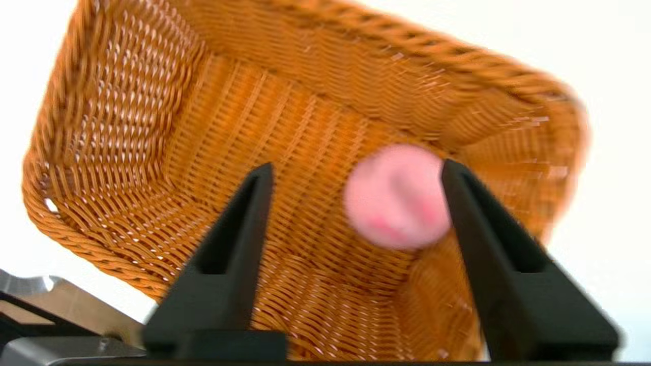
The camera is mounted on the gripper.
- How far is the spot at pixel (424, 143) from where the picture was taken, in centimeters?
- The spot at pixel (424, 143) sits about 27.4 centimeters away.
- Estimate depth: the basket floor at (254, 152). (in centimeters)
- 30.0 centimeters from the camera.
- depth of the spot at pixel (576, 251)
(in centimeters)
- Its depth is about 26.5 centimeters.
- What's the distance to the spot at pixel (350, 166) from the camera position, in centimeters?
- Somewhere near 28.5 centimeters.
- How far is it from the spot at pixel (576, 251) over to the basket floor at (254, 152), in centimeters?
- I get 28.3 centimeters.
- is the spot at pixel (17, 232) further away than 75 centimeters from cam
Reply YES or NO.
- NO
